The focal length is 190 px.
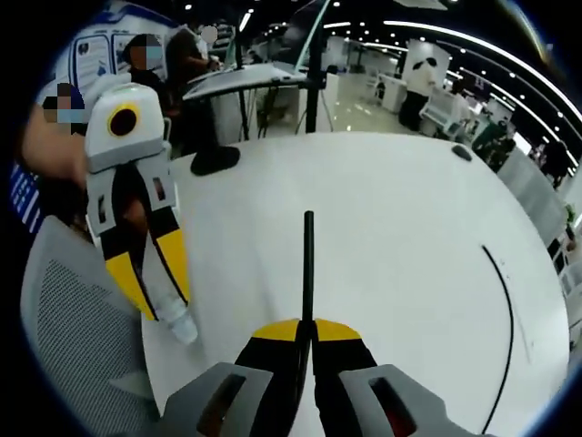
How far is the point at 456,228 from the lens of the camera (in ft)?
0.901

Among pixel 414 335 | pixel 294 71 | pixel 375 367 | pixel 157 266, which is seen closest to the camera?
pixel 375 367

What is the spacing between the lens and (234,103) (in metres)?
1.245

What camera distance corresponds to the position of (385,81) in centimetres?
280.0

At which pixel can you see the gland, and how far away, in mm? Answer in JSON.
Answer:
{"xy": [183, 326], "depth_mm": 91}

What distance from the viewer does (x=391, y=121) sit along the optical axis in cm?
274.8

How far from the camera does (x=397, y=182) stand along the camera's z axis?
0.337m

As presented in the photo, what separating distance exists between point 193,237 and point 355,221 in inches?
8.95

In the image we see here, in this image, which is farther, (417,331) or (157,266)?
(157,266)

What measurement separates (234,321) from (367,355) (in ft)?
0.504

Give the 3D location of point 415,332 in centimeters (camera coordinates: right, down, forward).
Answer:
(13.4, 12.3, 16.9)

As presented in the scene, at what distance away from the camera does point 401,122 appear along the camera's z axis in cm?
269.8

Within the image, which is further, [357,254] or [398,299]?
[357,254]

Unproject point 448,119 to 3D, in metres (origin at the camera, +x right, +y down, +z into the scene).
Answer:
(1.919, -1.376, 1.624)

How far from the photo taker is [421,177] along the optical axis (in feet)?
1.189

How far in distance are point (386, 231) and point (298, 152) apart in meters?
0.234

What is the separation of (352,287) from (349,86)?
207.41 inches

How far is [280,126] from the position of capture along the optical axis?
2075 mm

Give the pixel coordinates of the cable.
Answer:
[308,259]
